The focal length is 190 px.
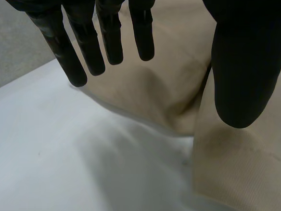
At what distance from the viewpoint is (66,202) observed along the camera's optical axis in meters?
0.213

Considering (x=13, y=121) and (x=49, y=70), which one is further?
(x=49, y=70)

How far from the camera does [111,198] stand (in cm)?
20.4

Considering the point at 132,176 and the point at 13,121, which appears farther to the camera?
the point at 13,121

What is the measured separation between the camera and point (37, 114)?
355 mm

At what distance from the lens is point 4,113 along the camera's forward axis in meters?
0.409

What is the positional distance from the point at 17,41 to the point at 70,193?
604mm

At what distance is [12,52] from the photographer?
0.623 m

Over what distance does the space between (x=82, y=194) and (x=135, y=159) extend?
0.237 ft

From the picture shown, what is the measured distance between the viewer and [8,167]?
10.23 inches

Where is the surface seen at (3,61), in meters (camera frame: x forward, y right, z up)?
(0.618, -0.450, 0.143)

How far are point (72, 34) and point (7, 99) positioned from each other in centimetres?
33.7

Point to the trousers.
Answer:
[170,85]

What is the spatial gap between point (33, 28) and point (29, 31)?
18mm

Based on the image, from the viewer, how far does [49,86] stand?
45.2 cm

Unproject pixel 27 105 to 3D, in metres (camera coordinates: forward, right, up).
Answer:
(0.402, -0.240, 0.000)

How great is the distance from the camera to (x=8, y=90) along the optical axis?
1.834ft

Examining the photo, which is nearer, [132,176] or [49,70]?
[132,176]
